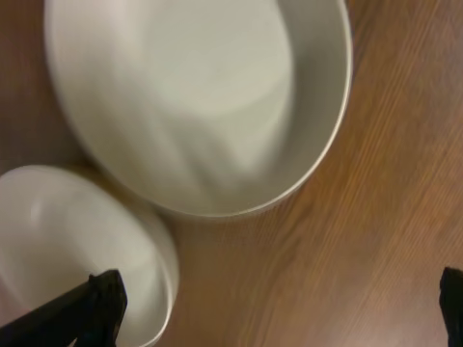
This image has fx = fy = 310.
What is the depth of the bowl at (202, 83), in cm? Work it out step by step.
True size ≈ 19.8 cm
Edge pixels: (63, 108), (344, 108)
Size in pixels = 344 - 63 = 281 px
Distance from the camera = focal length · true size / size in pixels = 310 · 19.8 / 281 = 21.8 cm
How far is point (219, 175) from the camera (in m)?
0.262
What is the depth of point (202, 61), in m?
0.234
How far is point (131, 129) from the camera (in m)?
0.248
